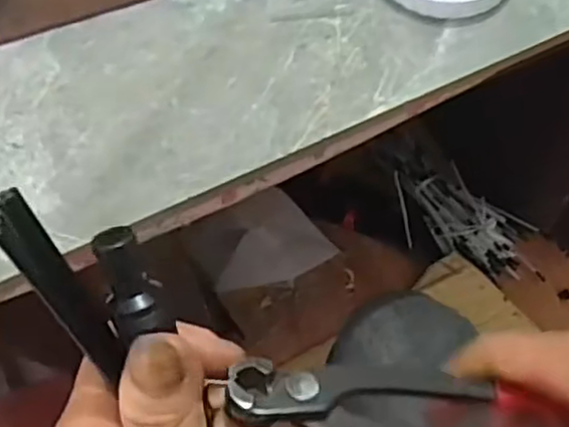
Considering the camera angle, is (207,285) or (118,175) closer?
(118,175)

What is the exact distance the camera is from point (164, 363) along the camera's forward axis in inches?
7.95

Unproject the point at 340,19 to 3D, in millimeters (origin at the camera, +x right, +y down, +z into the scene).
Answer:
(34, -118, 433)

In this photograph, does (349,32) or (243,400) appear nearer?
(243,400)

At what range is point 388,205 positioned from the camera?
122.4cm

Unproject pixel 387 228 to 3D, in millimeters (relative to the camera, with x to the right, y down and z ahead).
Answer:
(179, 27, 1209)

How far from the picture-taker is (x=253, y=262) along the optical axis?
118.3 cm

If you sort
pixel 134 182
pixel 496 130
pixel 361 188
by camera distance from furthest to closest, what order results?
pixel 361 188
pixel 496 130
pixel 134 182

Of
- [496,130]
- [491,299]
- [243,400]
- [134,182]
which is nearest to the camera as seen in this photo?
[243,400]

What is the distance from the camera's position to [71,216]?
376 millimetres

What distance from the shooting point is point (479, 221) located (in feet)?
3.787

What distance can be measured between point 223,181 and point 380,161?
948 mm

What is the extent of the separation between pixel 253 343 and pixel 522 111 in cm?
59.2

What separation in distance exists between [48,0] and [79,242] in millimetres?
162

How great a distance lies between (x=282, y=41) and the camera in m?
0.427

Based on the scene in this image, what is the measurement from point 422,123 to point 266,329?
1.536 feet

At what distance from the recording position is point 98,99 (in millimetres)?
411

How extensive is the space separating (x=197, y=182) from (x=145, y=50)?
0.335 feet

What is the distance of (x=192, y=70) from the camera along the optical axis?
0.419m

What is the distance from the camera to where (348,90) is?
15.91 inches

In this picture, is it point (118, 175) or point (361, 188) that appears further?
point (361, 188)

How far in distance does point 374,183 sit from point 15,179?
0.934 meters

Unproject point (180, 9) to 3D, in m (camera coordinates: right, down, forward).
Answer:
(-0.064, -0.126, 0.443)
